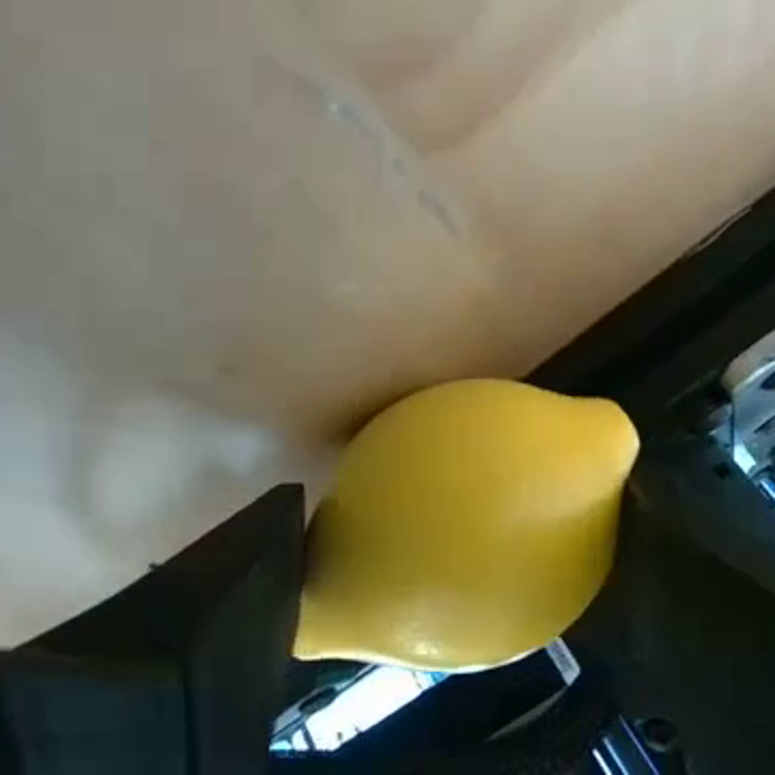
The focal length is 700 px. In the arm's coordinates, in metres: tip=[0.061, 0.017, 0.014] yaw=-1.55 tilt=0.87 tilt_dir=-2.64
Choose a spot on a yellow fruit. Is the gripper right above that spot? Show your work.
Yellow fruit: at (463, 526)
Going straight down, the gripper lands at: (389, 395)
Error right in the picture ≈ -0.005 m (measured in the arm's xy plane; from this camera angle, the point appears right of the landing spot)
Error up in the picture ≈ 0.017 m (measured in the arm's xy plane; from this camera angle, the point appears below the landing spot)
Picture right, in the arm's axes = (cos(yaw), sin(yaw)) = (cos(-1.55), sin(-1.55)) = (0.021, -1.000)
Picture up, in the arm's axes = (-sin(yaw), cos(yaw)) = (1.000, 0.021)
Move = error right * picture right + error up * picture up = -0.005 * (0.021, -1.000) + 0.017 * (1.000, 0.021) = (0.017, 0.005) m
Target = tip + move = (0.061, 0.017) + (0.017, 0.005) = (0.078, 0.022) m
Length of the move = sqrt(0.017^2 + 0.005^2) = 0.018 m
Lined up (within 0.02 m)? 0.018 < 0.02, so yes
